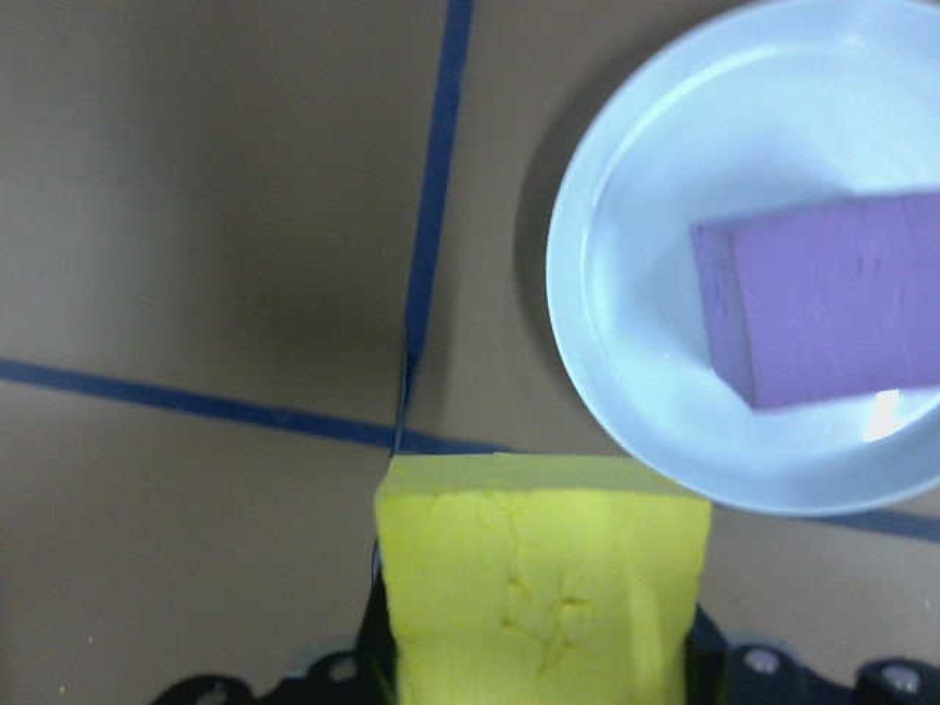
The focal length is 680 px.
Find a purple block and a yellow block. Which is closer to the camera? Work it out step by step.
Purple block: at (830, 303), depth ≈ 19.3 cm
Yellow block: at (541, 573), depth ≈ 12.2 cm
Compare the depths: 12.2 < 19.3
Closer: yellow block
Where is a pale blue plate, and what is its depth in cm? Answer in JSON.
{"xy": [646, 293], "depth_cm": 26.1}
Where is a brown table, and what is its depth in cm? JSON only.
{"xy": [190, 222], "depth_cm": 28.3}
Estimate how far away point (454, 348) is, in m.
0.28
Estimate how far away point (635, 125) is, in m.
0.25
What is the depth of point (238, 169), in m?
0.28
